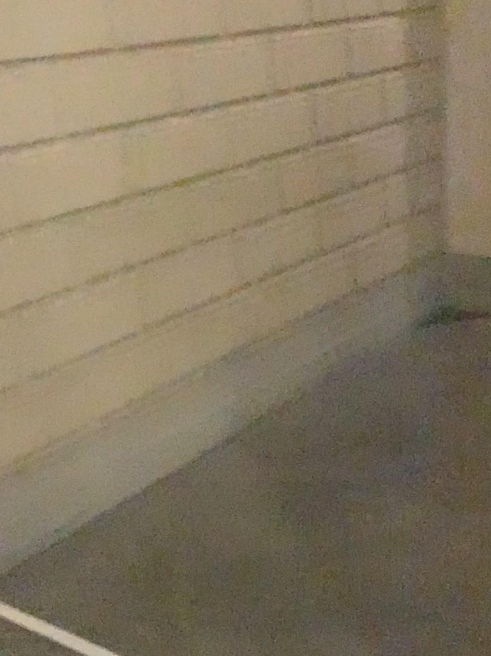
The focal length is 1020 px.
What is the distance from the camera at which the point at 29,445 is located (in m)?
3.78

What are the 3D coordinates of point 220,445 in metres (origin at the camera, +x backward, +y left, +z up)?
(-4.47, 0.11, -0.51)

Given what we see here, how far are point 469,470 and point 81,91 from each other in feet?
6.92

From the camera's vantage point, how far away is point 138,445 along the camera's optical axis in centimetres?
431

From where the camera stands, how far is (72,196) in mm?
3756

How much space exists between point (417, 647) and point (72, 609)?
1096 mm

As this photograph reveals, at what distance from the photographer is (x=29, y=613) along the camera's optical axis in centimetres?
326

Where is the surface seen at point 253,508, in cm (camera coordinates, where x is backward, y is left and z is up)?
(-394, -3, -69)

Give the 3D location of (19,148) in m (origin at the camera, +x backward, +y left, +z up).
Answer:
(-3.51, 0.79, 0.63)

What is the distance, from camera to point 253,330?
4.89m

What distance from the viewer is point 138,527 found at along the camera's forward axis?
3860mm

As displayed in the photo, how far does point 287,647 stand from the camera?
10.2 feet

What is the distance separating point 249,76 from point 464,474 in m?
1.97

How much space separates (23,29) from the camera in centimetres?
344

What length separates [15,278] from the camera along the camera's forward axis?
3.59m
